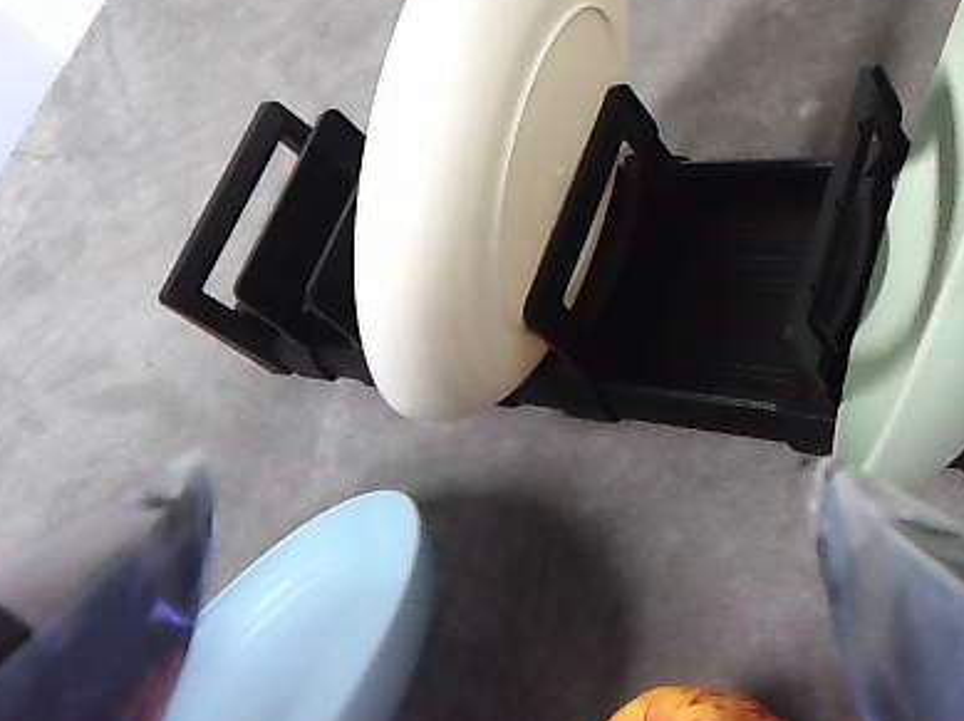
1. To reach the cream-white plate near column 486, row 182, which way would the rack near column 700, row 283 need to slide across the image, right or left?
Left.
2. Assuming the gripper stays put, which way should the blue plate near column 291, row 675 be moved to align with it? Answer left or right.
Right.
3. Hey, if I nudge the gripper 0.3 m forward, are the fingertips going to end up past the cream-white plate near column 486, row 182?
Yes.
